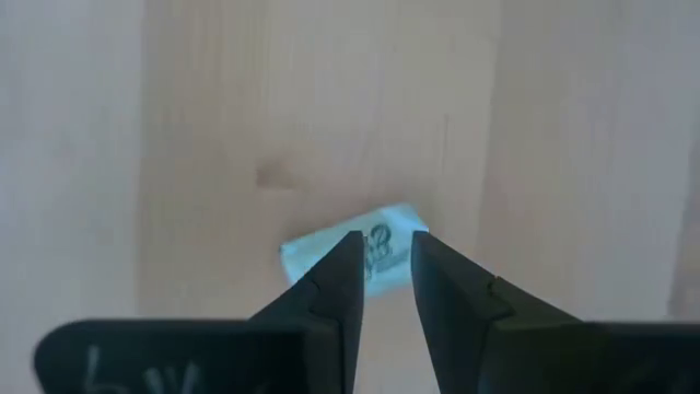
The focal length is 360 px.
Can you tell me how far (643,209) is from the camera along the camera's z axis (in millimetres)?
157

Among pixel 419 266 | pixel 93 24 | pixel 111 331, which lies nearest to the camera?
pixel 111 331

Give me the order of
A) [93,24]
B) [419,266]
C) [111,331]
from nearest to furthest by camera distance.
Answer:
[111,331] < [419,266] < [93,24]

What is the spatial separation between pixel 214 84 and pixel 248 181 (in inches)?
1.57

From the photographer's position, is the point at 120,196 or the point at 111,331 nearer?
the point at 111,331

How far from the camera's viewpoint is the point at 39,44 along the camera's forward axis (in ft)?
0.436

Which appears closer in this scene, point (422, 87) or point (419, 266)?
point (419, 266)

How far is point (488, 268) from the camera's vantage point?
6.06 inches

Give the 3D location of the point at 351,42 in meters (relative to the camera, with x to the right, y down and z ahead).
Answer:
(0.000, -0.061, 0.141)

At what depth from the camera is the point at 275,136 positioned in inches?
5.61

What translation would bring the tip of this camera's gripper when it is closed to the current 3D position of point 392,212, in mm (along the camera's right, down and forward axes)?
(6, -12, 37)

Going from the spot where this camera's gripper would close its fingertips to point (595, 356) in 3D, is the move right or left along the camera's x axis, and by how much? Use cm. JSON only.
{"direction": "right", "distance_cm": 1.6}

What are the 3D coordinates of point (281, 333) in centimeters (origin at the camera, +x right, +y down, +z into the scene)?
(-0.7, 1.3, 3.4)

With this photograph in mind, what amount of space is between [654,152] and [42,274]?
10.35 inches

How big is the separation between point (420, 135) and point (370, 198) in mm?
33

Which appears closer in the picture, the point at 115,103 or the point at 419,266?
the point at 419,266

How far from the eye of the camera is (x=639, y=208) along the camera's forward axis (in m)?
0.157

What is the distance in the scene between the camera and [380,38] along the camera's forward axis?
142 mm

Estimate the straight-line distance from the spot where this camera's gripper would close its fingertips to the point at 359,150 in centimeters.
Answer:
5.2

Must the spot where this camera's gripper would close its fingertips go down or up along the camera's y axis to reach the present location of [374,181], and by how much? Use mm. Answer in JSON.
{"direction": "up", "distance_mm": 25}

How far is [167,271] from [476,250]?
0.129 m

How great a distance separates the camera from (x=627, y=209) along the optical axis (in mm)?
157

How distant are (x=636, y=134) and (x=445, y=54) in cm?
9.2

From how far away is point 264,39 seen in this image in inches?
5.47

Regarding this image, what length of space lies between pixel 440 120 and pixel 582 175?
0.068m

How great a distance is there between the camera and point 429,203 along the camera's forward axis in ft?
0.490

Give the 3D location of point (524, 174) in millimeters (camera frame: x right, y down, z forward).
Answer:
(74, -9, 152)
